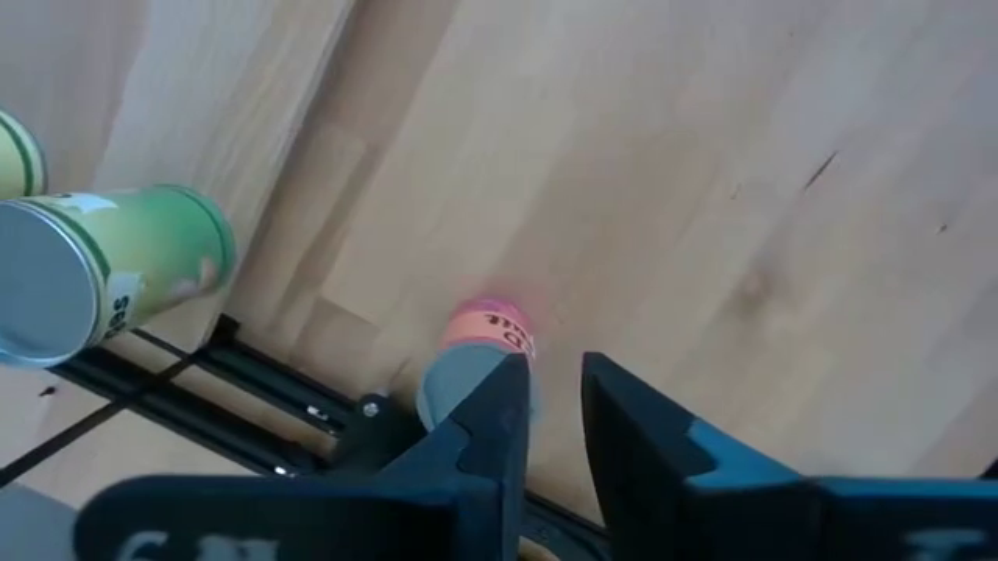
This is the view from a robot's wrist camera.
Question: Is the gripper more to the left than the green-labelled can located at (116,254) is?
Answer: no

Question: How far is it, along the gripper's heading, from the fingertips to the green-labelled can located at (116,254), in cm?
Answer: 10 centimeters more.

